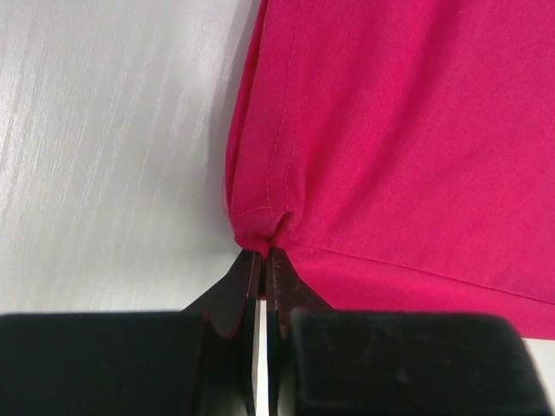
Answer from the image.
Operator: Point (x=216, y=306) vs point (x=143, y=129), which is nearer the lens?
Robot: That would be point (x=216, y=306).
Operator: How far away does point (x=551, y=373) sit from the point where this was shot? Give it in mm.
Robot: I'd say 280 millimetres.
Operator: What's the spatial distance between point (x=216, y=306) and point (x=127, y=148)? Give it in mm.
Robot: About 69 millimetres, straight-line.
Operator: What distance is point (x=501, y=28) from the camera at? Give it in mm.
Robot: It's about 154 millimetres away.
Operator: Say the depth of point (x=213, y=347). Give it in mm.
Robot: Roughly 42 millimetres.
Operator: What's the distance to point (x=127, y=148) from the camera position? Give it in mm.
Robot: It's roughly 125 millimetres from the lens.
Operator: How much distance lies between point (x=551, y=373) and point (x=115, y=251), point to point? Give it in mm.
Robot: About 318 millimetres, straight-line.
